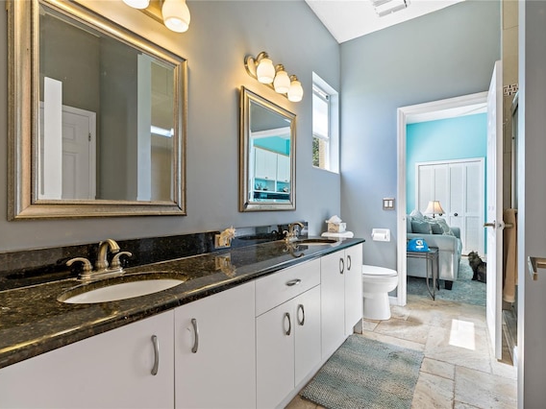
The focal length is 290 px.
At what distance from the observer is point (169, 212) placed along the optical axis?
1496 millimetres

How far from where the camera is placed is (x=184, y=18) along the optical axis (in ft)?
4.78

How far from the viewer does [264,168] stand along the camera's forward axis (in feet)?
7.27

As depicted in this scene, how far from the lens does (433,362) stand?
1.98m

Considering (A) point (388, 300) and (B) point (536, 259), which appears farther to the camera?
(A) point (388, 300)

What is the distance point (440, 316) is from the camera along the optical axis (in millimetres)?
2767

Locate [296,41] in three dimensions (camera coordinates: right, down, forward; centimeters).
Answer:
(22, -148, 267)

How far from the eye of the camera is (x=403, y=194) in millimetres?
3135

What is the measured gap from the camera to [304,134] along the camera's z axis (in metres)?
2.76

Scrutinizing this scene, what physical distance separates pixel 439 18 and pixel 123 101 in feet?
10.4

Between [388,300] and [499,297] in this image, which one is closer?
[499,297]

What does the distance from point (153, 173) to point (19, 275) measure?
0.65 meters

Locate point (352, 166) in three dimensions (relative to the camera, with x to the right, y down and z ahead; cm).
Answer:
(93, -44, 340)

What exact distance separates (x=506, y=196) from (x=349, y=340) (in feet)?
5.98

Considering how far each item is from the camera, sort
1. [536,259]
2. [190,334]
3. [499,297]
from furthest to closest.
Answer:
[499,297]
[190,334]
[536,259]

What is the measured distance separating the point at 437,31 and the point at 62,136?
3.42 meters

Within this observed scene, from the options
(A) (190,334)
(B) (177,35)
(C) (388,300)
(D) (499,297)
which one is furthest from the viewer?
(C) (388,300)

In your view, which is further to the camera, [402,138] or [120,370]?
[402,138]

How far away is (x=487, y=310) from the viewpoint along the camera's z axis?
2.42 metres

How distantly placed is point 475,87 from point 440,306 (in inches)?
87.1

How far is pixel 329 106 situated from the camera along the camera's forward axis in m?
3.47

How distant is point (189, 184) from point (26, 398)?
1.13 metres

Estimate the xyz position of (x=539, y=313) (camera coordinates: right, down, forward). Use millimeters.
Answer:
(1047, 428, 1123)
